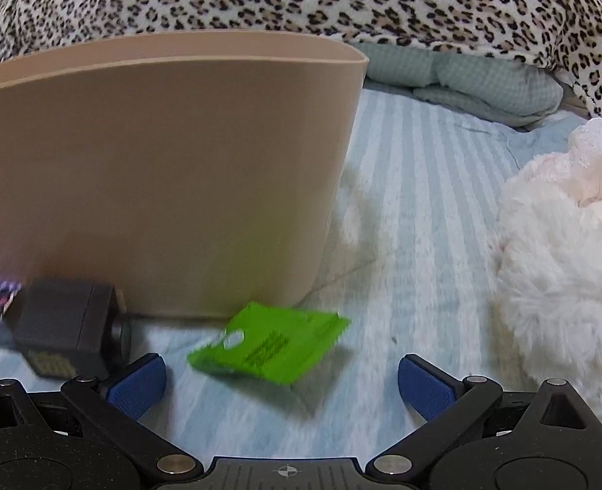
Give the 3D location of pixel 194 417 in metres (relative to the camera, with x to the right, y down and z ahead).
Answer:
(-0.041, 0.066, 0.127)

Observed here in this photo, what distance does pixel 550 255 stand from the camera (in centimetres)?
12.1

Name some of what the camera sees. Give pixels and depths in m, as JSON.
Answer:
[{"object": "fluffy white plush", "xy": [583, 296], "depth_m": 0.107}, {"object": "green sachet", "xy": [269, 345], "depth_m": 0.126}, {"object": "dark cube", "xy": [65, 321], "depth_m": 0.118}, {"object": "bin", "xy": [131, 163], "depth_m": 0.107}]

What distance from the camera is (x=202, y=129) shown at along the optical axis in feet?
0.340

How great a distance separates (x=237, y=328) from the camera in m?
0.136

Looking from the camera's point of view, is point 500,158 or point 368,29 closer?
point 500,158

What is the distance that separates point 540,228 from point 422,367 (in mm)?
79

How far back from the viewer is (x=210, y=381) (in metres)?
0.141

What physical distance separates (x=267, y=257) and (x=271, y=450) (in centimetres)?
7.4

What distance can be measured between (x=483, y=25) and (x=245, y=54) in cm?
41.9

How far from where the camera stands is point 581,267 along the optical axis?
11.0 cm

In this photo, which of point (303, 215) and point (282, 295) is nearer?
point (303, 215)

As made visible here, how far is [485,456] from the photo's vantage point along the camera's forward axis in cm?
5.3

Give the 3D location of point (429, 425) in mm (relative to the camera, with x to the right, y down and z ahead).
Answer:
(28, 38, 69)

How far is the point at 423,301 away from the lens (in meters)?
0.187

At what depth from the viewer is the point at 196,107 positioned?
0.099m

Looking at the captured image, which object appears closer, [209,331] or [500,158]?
[209,331]
